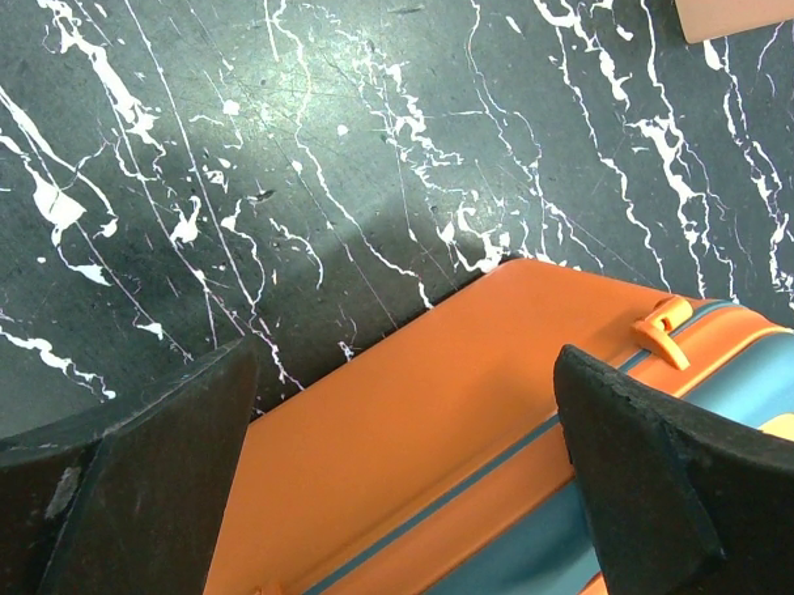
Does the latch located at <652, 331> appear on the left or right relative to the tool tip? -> It's right for the latch located at <652, 331>.
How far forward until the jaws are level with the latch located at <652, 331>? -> Around 0.7 centimeters forward.
